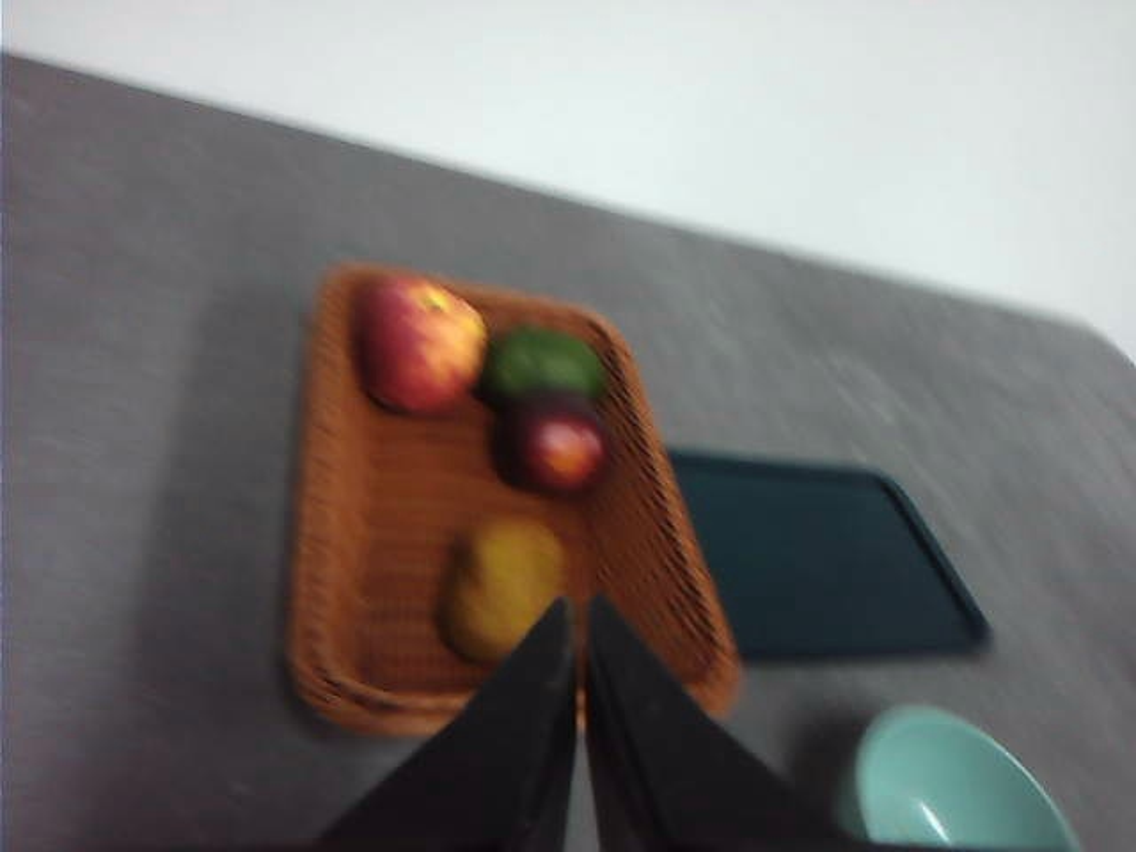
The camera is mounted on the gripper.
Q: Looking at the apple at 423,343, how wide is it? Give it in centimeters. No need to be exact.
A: 7 cm.
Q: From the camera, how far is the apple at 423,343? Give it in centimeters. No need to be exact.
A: 44 cm.
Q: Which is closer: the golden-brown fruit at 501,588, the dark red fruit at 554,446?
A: The golden-brown fruit.
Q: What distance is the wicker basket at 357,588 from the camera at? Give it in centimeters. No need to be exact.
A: 38 cm.
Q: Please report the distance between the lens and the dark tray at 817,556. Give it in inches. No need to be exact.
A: 21 in.
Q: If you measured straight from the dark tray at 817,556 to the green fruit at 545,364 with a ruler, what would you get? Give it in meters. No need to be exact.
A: 0.23 m.
